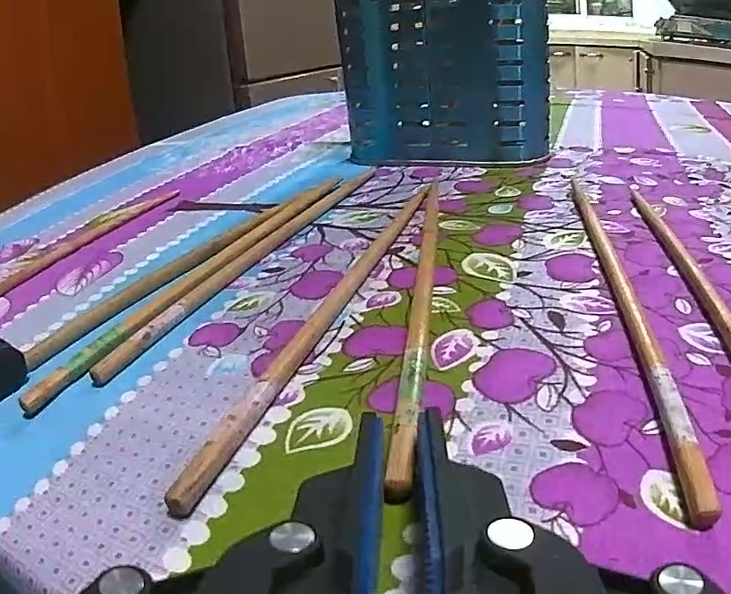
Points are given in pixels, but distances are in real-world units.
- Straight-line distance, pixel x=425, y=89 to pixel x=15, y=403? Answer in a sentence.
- Pixel x=15, y=403 lies at a distance from pixel x=425, y=89 of about 0.298 m.
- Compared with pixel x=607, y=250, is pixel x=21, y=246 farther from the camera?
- yes
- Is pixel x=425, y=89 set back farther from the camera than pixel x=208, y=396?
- yes
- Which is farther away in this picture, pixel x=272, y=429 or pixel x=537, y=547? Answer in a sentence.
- Seen from the camera, of pixel x=272, y=429 and pixel x=537, y=547 the further one is pixel x=272, y=429.
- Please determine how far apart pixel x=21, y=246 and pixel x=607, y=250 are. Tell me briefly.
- Between pixel x=21, y=246 and pixel x=607, y=250, the distance is 0.367 m.
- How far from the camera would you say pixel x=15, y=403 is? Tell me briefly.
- The camera sees pixel x=15, y=403 at a depth of 0.167 m.
